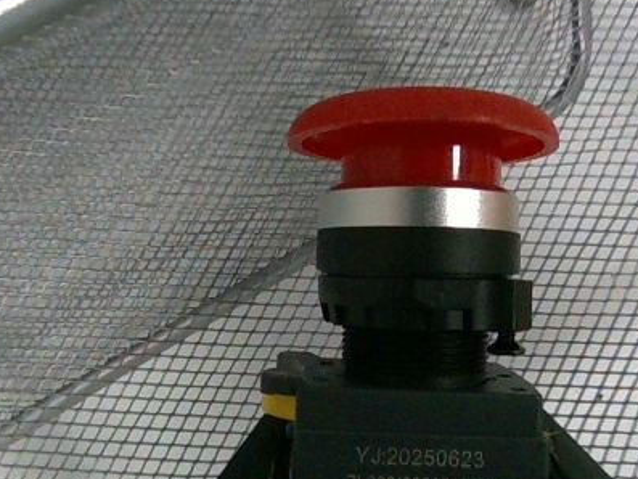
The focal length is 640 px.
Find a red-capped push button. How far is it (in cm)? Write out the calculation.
Pixel: (396, 137)
Endpoints: (290, 136), (556, 139)
Span in the image = √((556 − 290)² + (139 − 136)²) = 266 px
Physical span ≈ 3.4 cm
Depth = focal length × physical span / span in the image = 640 × 3.4 / 266 = 8.2 cm
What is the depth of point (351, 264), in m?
0.082
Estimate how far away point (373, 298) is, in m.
0.080
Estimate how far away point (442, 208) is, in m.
0.079
